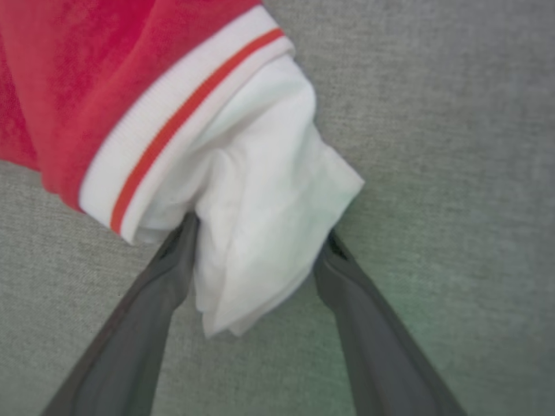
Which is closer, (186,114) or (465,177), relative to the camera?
(186,114)

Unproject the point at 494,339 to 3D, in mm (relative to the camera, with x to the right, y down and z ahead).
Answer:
(68, 41, 93)

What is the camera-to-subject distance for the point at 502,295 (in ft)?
0.303

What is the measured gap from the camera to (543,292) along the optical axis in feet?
0.301

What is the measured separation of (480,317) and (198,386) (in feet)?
0.317

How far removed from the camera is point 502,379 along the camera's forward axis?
9.4 centimetres

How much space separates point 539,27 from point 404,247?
0.083 metres

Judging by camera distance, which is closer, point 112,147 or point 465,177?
point 112,147

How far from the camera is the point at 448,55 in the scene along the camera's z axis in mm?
93

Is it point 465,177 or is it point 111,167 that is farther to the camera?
point 465,177

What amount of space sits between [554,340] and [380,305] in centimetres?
6.7

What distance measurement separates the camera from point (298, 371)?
97 mm

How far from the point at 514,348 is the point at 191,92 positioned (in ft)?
0.406

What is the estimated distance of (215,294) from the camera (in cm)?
8.1

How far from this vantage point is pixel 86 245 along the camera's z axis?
0.098 meters

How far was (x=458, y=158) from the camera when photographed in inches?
3.63

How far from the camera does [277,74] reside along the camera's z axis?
0.243ft

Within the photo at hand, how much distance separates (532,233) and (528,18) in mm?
69

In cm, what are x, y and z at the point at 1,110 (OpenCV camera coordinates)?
(-9.6, -3.4, 8.5)

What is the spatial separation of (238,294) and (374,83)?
0.078 meters

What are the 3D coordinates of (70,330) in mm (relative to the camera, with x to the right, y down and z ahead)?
(-81, 48, 101)
